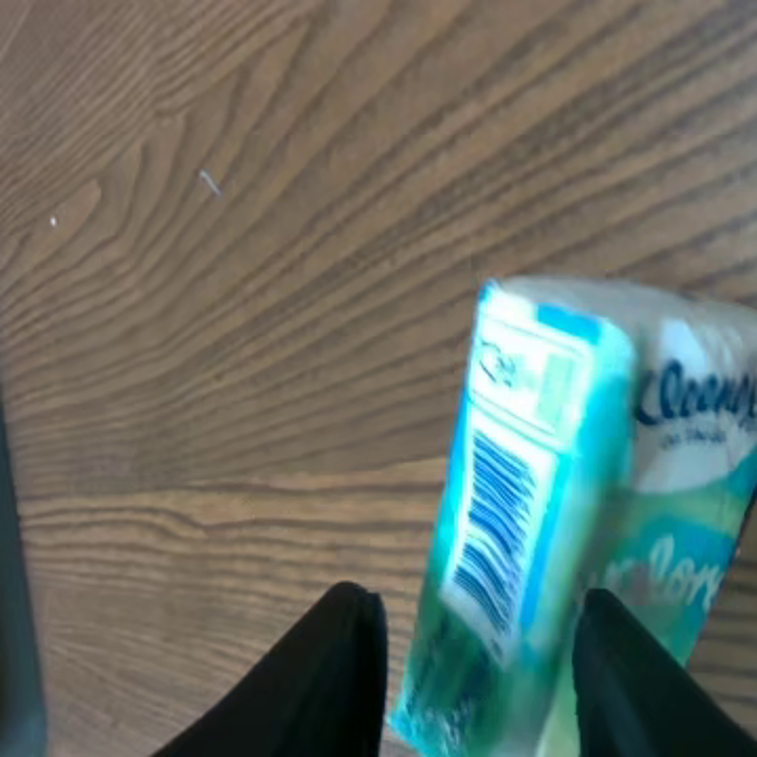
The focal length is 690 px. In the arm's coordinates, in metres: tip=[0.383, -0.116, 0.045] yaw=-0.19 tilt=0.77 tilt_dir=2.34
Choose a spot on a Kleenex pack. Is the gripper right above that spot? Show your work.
Kleenex pack: at (627, 377)
Spot straight below the gripper: (466, 621)
Offset right in the picture: about 0.024 m
Offset up in the picture: about 0.035 m
Picture right, in the arm's axes = (cos(yaw), sin(yaw)) = (cos(-0.19), sin(-0.19)) = (0.982, -0.189)
Picture up, in the arm's axes = (-sin(yaw), cos(yaw)) = (0.189, 0.982)
Move = offset right * picture right + offset up * picture up = 0.024 * (0.982, -0.189) + 0.035 * (0.189, 0.982) = (0.030, 0.030) m
Goal = tip + move = (0.383, -0.116) + (0.030, 0.030) = (0.413, -0.086) m
Distance to move = sqrt(0.030^2 + 0.030^2) = 0.042 m
Lined up (within 0.02 m)? 0.042 >= 0.02, so no
